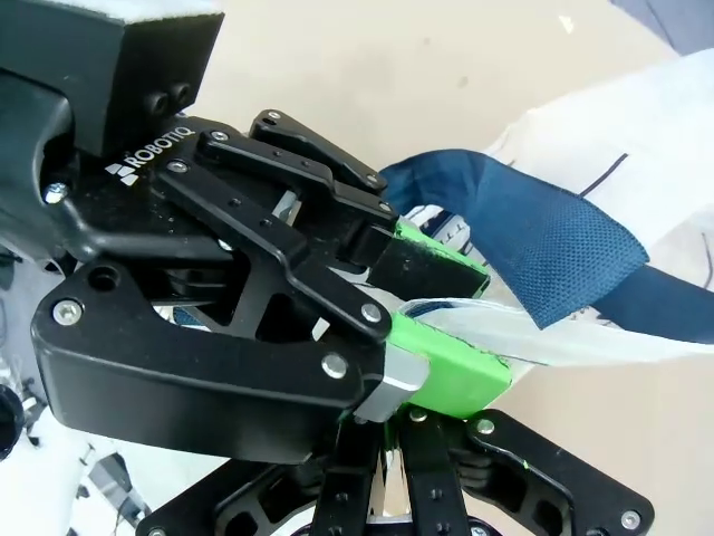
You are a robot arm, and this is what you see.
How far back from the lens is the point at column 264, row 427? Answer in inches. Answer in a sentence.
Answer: Along the camera's viewing axis, the point at column 264, row 427 is 3.0 inches out.
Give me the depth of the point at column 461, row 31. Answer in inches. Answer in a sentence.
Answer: Seen from the camera, the point at column 461, row 31 lies at a depth of 14.5 inches.
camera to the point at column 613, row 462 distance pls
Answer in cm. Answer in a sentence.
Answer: The point at column 613, row 462 lies at roughly 34.4 centimeters from the camera.
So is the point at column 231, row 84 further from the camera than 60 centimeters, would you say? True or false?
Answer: False
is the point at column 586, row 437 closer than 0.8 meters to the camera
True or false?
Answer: True
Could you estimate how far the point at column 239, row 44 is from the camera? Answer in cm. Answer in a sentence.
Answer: In camera coordinates, the point at column 239, row 44 has a depth of 43.8 centimeters.
